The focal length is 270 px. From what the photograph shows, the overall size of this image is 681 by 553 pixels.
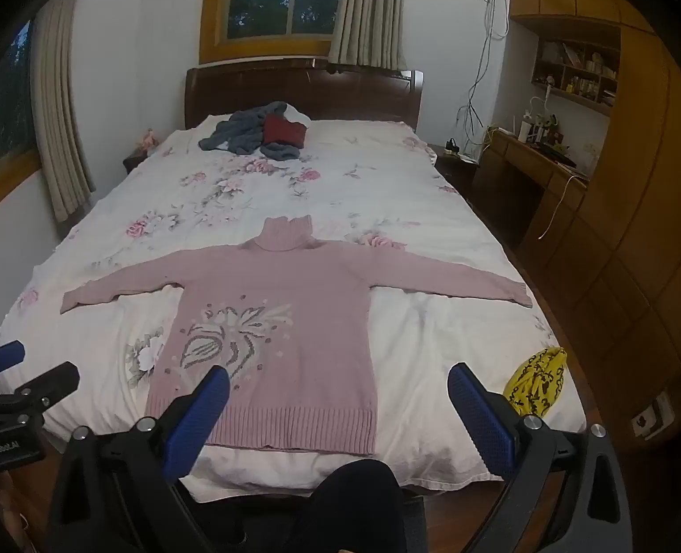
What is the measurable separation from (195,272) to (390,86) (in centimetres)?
186.4

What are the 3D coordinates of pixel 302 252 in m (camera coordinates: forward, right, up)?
(0.707, -0.100, 0.064)

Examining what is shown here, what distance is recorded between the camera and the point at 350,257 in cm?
68.8

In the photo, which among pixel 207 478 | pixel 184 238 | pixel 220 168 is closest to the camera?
pixel 207 478

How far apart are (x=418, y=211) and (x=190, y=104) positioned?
1817mm

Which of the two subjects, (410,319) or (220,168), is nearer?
(410,319)

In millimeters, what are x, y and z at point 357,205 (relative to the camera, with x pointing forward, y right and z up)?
(916, 59, 246)

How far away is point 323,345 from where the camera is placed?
487 mm

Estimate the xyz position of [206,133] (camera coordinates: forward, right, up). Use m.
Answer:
(1.317, -0.798, 0.867)

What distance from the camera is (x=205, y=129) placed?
133.9 cm

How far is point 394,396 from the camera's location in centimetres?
41.8

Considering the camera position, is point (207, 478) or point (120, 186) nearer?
point (207, 478)

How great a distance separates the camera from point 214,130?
132.1 centimetres

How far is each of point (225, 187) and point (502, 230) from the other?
77.73 inches

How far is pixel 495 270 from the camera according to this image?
2.296ft

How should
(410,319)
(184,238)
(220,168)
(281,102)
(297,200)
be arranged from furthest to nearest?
(281,102)
(220,168)
(297,200)
(184,238)
(410,319)

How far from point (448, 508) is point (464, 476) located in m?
0.565

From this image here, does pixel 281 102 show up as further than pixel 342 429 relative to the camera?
Yes

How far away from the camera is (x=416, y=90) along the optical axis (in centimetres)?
164.1

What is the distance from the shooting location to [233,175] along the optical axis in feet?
3.485

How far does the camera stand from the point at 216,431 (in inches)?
13.89

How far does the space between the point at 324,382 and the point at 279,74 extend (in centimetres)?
196.5

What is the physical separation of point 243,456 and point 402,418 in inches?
10.43
